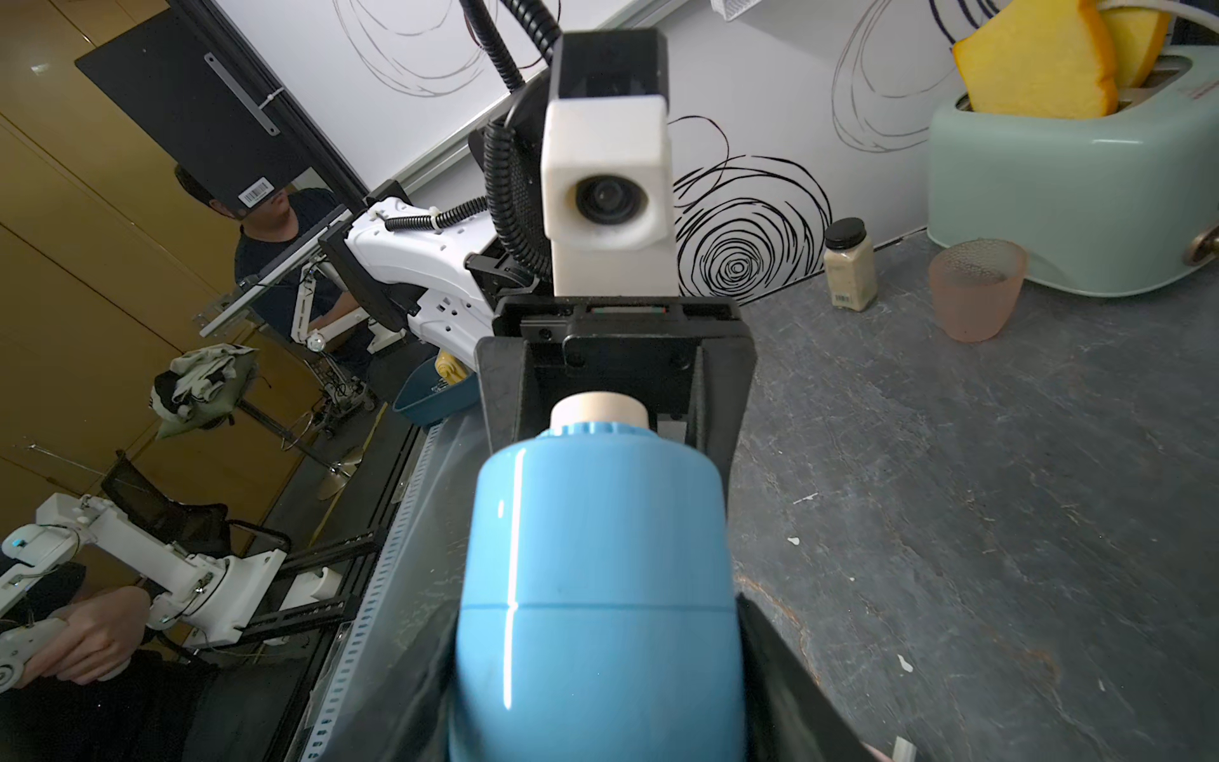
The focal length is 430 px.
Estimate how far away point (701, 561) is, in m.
0.08
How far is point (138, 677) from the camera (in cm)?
68.9
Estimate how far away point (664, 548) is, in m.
0.07
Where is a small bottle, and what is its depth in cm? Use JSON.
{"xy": [848, 244], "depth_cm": 50.1}
